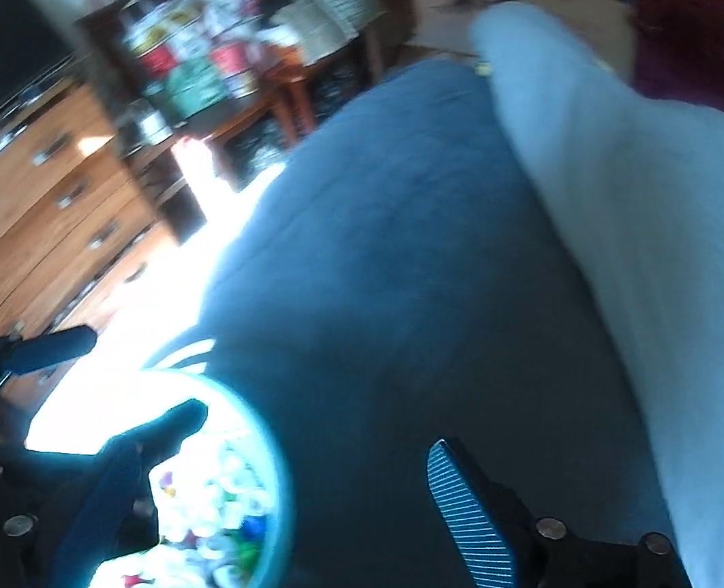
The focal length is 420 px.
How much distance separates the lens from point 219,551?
321mm

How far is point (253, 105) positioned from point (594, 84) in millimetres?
945

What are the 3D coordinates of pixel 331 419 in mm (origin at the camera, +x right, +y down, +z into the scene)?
(-32, 140, 451)

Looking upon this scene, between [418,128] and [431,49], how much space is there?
185.2 centimetres

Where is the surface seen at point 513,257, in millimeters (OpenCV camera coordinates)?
(218, -54, 566)

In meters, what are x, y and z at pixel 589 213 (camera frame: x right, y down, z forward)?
(0.367, -0.130, 0.586)

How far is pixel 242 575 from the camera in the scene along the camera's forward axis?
30.7cm

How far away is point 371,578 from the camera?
0.339m

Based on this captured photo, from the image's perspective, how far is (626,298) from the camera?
0.508 meters

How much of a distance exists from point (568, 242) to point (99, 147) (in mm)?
993

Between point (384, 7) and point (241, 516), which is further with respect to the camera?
point (384, 7)

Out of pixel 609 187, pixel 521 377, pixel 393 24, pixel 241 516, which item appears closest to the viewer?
pixel 241 516

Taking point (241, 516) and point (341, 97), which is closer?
point (241, 516)

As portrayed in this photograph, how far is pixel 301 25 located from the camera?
1185 millimetres

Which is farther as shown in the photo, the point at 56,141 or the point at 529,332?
the point at 56,141

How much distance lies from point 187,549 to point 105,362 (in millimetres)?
337

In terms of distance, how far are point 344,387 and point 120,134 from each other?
0.973 meters

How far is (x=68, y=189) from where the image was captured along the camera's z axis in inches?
32.81

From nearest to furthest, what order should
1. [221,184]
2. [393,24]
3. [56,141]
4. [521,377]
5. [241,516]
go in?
1. [241,516]
2. [521,377]
3. [56,141]
4. [221,184]
5. [393,24]

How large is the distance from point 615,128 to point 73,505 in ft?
2.652

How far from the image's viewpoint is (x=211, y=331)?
545 millimetres

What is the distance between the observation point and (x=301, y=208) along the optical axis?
26.40 inches

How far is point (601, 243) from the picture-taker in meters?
0.558
